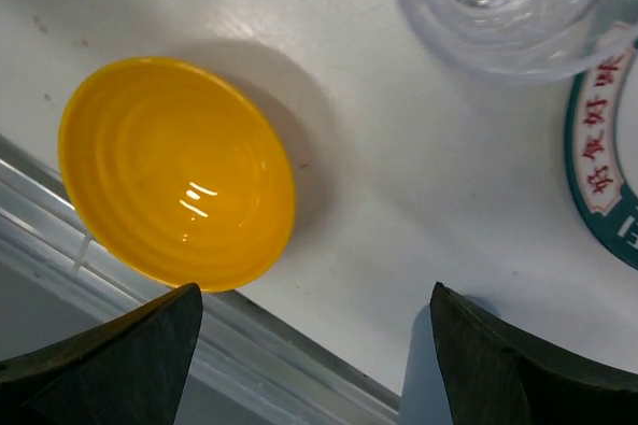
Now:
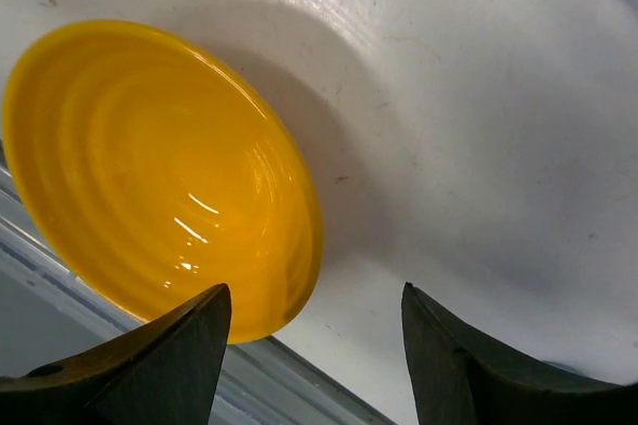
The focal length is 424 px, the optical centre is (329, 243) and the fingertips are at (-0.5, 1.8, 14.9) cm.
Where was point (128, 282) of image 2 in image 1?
[143, 251]
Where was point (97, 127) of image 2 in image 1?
[124, 135]
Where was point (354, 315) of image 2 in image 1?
[318, 274]
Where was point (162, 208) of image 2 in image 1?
[171, 193]
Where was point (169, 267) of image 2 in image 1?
[176, 239]
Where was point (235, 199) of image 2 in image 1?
[228, 183]
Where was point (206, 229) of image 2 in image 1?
[205, 208]
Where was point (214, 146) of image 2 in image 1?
[213, 143]
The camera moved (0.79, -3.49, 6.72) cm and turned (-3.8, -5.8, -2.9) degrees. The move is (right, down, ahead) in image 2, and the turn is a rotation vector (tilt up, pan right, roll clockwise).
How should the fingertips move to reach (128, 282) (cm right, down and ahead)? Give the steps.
Same point in image 1: (143, 251)
Lens distortion: small
Corrected for the turn = (143, 251) rotated by (3.8, 5.8, 2.9) degrees = (192, 215)
Parallax in y = 215 − 282 = -67 px
Pixels from centre = 215 − 243 = -28 px
Depth = (focal length × move down − pixels from centre × move ahead) / parallax = (424 × (-3.49) − (-28) × 6.72) / (-67) = (-1479.76 − (-188.16)) / (-67) = -1291.6 / (-67) = 19.3 cm
Right of the camera = (x − centre x) × depth / focal length = (128 − 329) × 19.3 / 424 = -9.1 cm
Down from the camera = (y − centre y) × depth / focal length = (282 − 243) × 19.3 / 424 = 1.8 cm
From the fingertips = (right, down, depth) − fingertips = (-9.1, 1.8, 19.3) − (-0.5, 1.8, 14.9) = (-8.6, 0.0, 4.4) cm
Between the fingers? no
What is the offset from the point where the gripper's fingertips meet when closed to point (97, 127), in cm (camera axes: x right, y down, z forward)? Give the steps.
Same point in image 1: (124, 135)
Lens distortion: small
Corrected for the turn = (124, 135) rotated by (3.8, 5.8, 2.9) degrees = (177, 101)
Parallax in x = 177 − 97 = 80 px
Pixels from centre = 177 − 329 = -152 px
Depth = (focal length × move right − pixels from centre × move ahead) / parallax = (424 × 0.79 − (-152) × 6.72) / 80 = (334.96 − (-1021.44)) / 80 = 1356.4 / 80 = 17.0 cm
Right of the camera = (x − centre x) × depth / focal length = (97 − 329) × 17.0 / 424 = -9.3 cm
Down from the camera = (y − centre y) × depth / focal length = (127 − 243) × 17.0 / 424 = -4.7 cm
From the fingertips = (right, down, depth) − fingertips = (-9.3, -4.7, 17.0) − (-0.5, 1.8, 14.9) = (-8.8, -6.5, 2.1) cm
Between the fingers? no
